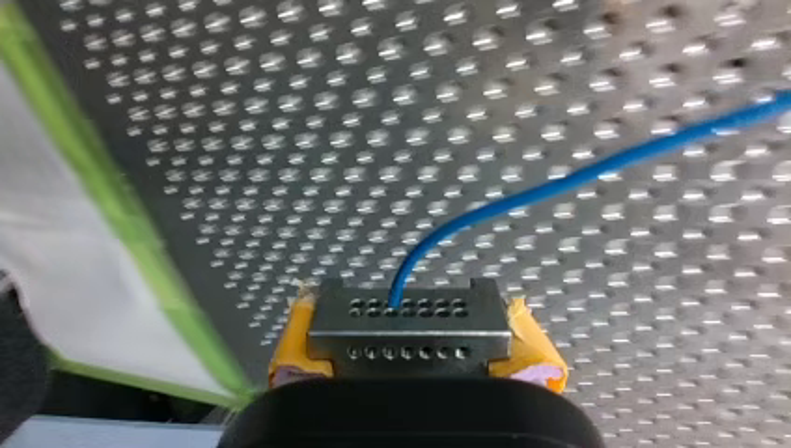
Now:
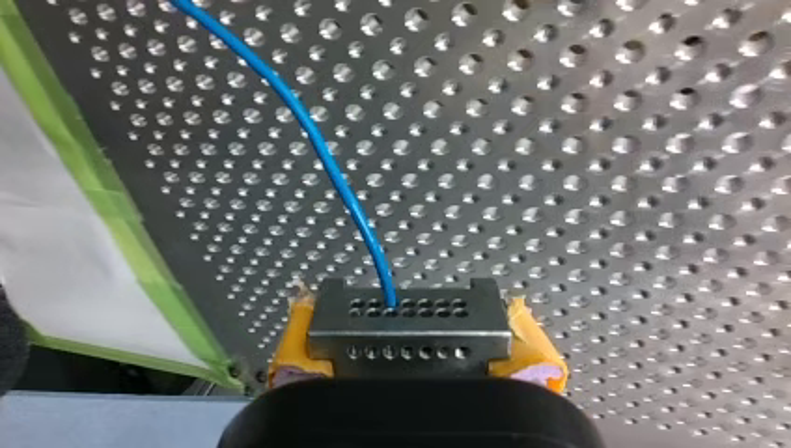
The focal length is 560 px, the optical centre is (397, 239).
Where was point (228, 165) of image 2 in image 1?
[253, 191]
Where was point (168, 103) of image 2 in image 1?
[187, 129]
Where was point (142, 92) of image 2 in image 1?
[159, 118]
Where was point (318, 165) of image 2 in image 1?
[340, 191]
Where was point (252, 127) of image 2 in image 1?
[277, 153]
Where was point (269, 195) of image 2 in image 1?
[293, 221]
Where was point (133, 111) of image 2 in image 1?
[152, 136]
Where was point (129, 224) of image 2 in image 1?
[151, 251]
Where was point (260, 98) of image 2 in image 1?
[279, 124]
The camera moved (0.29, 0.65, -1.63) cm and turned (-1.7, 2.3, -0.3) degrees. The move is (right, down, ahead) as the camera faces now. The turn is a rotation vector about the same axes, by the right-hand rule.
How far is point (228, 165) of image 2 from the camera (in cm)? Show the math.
In image 1: (253, 191)
Lens distortion: small
Corrected for the turn = (253, 191) rotated by (1.7, -2.3, 0.3) degrees = (229, 173)
Disparity in y = 173 − 165 = 8 px, too small to triangulate
Depth ≈ 32.7 cm
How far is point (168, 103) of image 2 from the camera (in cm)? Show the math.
In image 1: (187, 129)
Lens distortion: small
Corrected for the turn = (187, 129) rotated by (1.7, -2.3, 0.3) degrees = (160, 109)
Disparity in x = 160 − 168 = -8 px, too small to triangulate
Depth ≈ 30.9 cm
